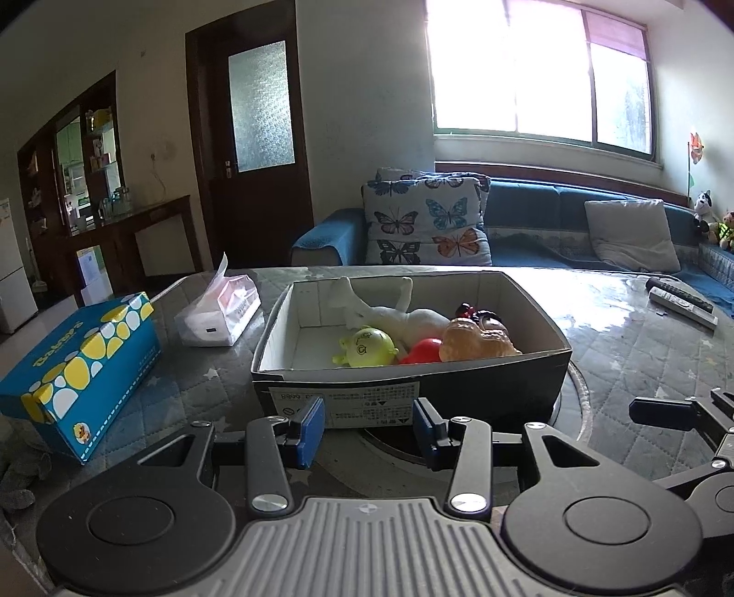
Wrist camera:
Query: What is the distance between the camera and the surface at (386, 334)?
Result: 1.1 ft.
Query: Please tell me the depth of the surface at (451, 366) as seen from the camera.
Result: 0.9 ft.
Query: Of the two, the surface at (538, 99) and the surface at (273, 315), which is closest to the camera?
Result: The surface at (273, 315).
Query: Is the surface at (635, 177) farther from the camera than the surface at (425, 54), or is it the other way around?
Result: The surface at (635, 177).
